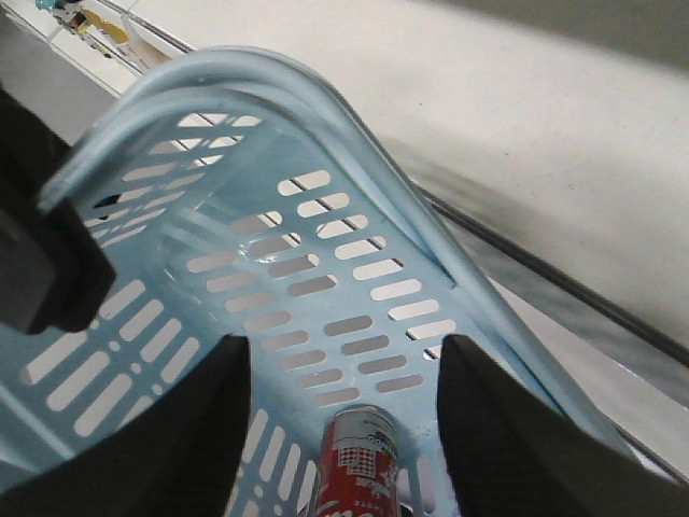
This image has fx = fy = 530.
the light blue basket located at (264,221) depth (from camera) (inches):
12
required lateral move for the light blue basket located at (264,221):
left
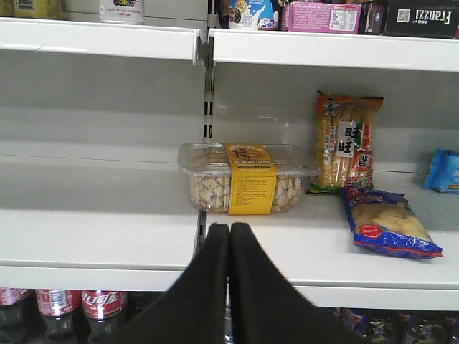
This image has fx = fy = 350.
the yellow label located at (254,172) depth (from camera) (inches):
22
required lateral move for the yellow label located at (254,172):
right
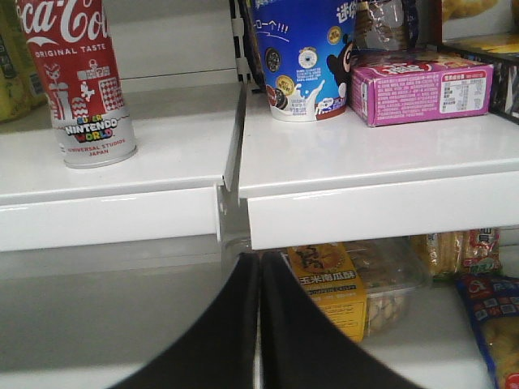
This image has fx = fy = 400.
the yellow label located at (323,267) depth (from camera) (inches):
19
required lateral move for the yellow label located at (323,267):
right
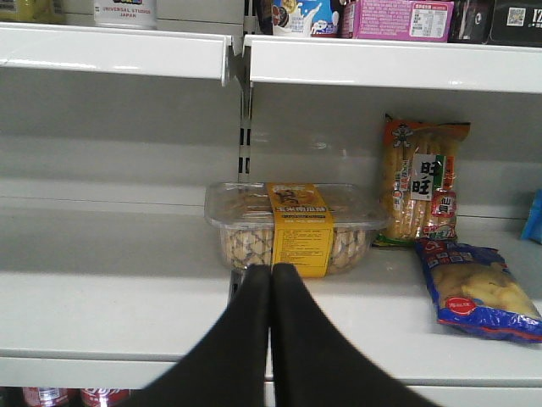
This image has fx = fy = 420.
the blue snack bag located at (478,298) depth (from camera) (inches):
18
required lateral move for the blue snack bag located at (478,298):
right
